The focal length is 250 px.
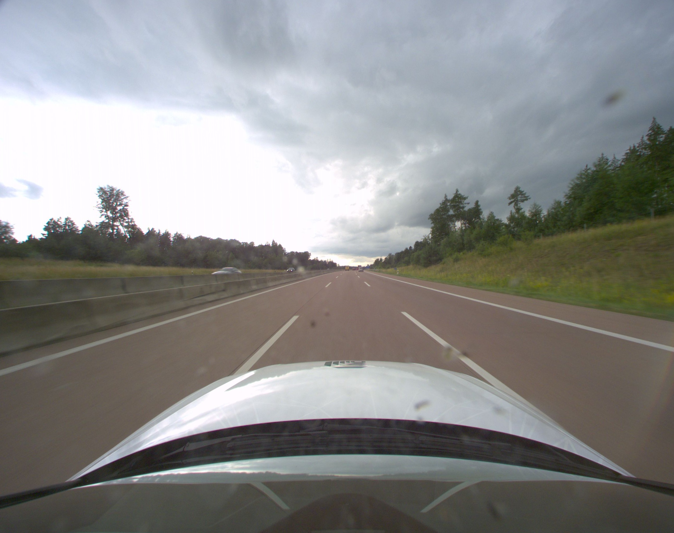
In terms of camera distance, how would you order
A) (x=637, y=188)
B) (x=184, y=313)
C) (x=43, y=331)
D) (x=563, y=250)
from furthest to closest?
(x=637, y=188)
(x=563, y=250)
(x=184, y=313)
(x=43, y=331)

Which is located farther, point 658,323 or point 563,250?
point 563,250

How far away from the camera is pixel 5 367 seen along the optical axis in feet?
13.2

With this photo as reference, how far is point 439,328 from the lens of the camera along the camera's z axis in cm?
612

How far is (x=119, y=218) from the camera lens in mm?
75443

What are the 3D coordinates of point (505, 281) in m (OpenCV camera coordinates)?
(12.12, 1.20, 18.62)

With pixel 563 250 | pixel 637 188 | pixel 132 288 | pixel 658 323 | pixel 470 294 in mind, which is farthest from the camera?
pixel 637 188

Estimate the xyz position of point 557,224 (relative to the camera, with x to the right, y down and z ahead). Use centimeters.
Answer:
(2731, -511, 3198)

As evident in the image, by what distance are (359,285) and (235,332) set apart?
50.9ft

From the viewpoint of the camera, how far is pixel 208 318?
25.5 ft

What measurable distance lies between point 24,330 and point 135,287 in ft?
19.3

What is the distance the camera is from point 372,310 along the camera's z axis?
8687mm

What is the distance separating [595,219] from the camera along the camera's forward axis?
26.2 meters

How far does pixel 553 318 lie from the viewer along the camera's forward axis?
23.1 feet

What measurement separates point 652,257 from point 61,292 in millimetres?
24917

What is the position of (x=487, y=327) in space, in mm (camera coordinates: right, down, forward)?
(3588, 1514, 6218)

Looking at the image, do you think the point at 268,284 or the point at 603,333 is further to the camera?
the point at 268,284

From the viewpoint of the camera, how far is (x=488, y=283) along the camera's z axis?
2004 cm

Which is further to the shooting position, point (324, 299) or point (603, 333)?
point (324, 299)

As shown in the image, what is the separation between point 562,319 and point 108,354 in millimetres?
10639

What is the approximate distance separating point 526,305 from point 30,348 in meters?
13.9

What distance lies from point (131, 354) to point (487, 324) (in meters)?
7.81

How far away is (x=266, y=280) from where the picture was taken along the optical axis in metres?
20.2
